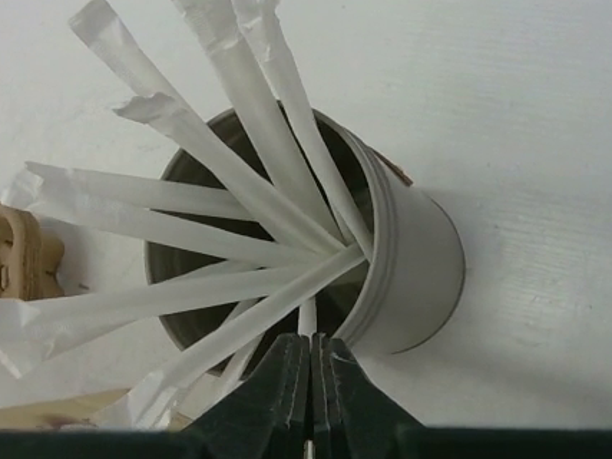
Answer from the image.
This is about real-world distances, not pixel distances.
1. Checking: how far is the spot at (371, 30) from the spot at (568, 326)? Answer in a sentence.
My estimate is 0.222 m.
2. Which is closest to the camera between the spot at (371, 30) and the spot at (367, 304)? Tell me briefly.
The spot at (367, 304).
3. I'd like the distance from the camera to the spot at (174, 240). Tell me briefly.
About 0.223 m.
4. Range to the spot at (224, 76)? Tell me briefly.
Somewhere near 0.200 m.
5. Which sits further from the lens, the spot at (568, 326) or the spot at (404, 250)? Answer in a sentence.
The spot at (568, 326) is deeper.
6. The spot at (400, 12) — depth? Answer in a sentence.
Its depth is about 0.370 m.
